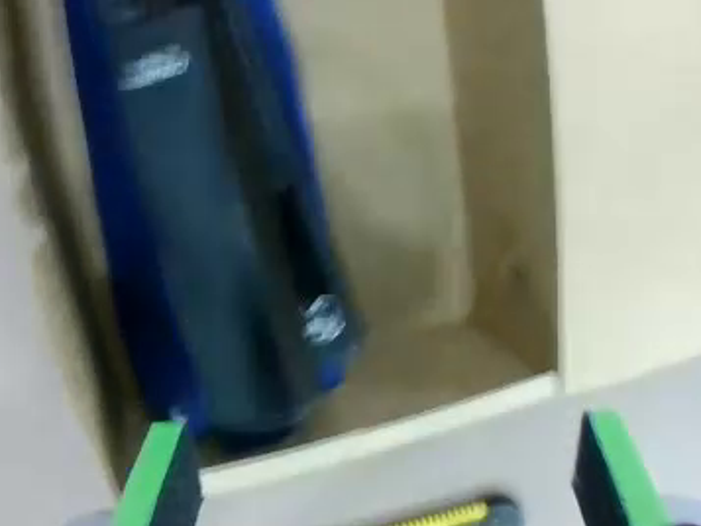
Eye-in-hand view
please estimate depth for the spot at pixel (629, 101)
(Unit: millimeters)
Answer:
248 millimeters.
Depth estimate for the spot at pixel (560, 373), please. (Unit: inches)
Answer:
11 inches.
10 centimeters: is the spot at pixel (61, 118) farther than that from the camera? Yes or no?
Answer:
Yes.
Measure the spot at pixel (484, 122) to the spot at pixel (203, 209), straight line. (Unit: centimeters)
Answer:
15 centimeters.
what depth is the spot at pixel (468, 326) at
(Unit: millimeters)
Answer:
346 millimeters.
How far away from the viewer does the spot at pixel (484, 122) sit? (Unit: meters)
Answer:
0.30 meters.
